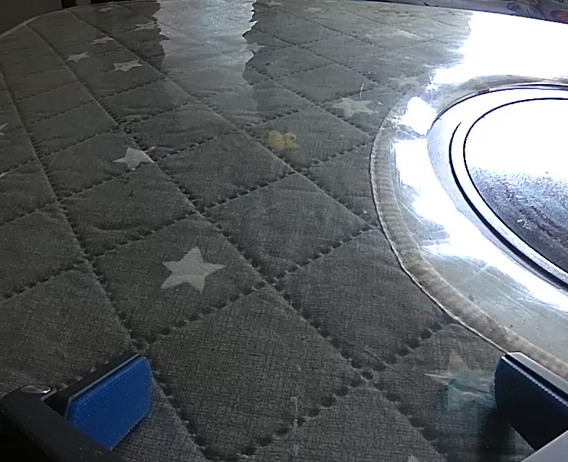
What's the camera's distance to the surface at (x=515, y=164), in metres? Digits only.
0.272
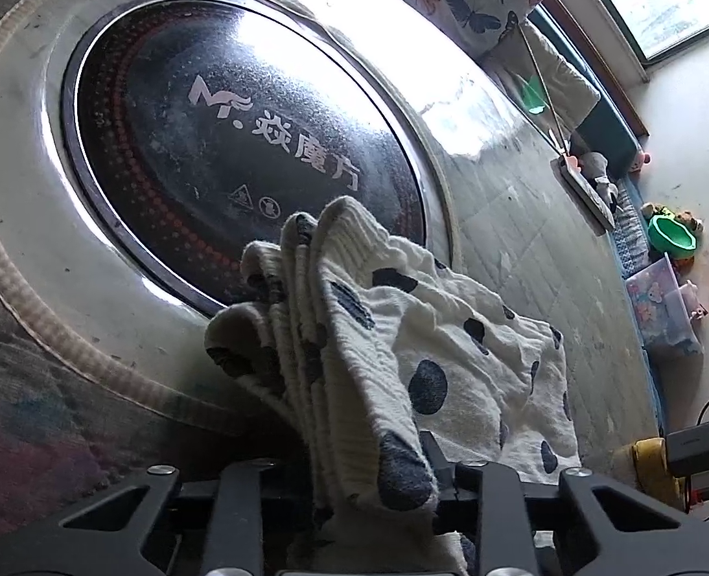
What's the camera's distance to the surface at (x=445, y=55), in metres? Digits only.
0.523
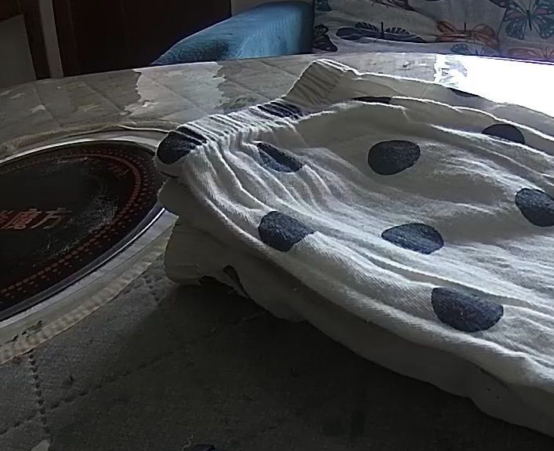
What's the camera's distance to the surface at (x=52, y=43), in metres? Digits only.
2.549
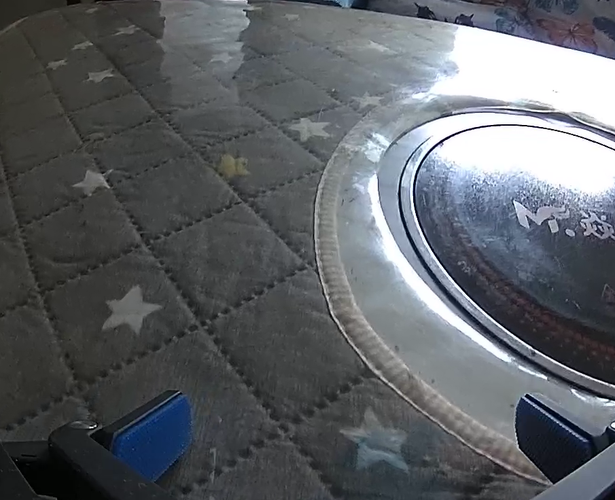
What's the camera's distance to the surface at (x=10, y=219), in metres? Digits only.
0.242
